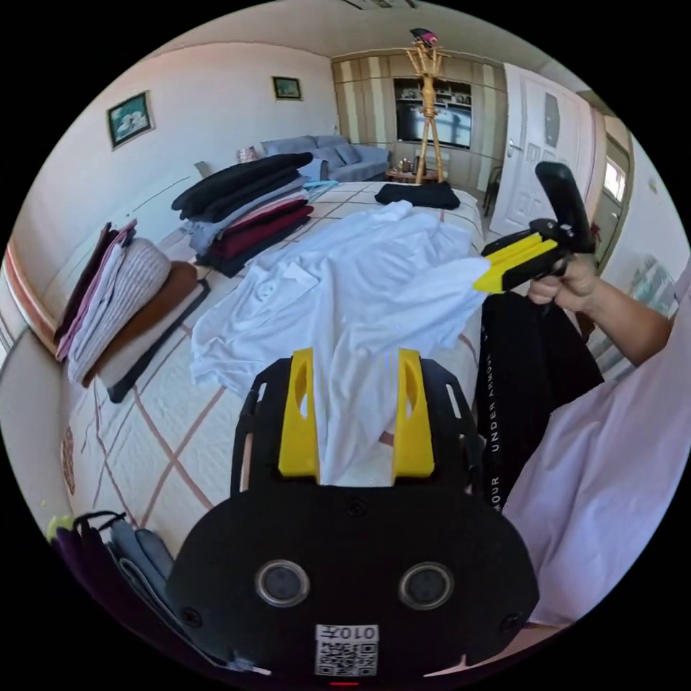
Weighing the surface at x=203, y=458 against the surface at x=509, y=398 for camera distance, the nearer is the surface at x=203, y=458.
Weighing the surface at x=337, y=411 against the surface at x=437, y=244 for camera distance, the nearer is the surface at x=337, y=411.
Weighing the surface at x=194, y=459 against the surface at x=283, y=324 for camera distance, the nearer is the surface at x=194, y=459.
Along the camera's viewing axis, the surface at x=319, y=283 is 37.6cm out.
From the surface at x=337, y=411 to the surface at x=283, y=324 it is 17.4cm.
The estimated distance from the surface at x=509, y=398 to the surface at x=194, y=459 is 50.2cm.
